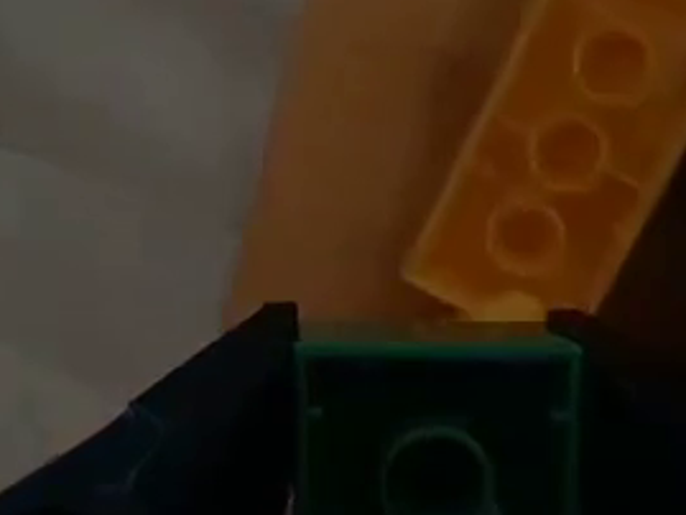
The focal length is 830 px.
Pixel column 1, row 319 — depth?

approx. 19.9cm

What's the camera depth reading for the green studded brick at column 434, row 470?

approx. 8.9cm

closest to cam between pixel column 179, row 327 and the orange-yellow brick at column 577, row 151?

the orange-yellow brick at column 577, row 151

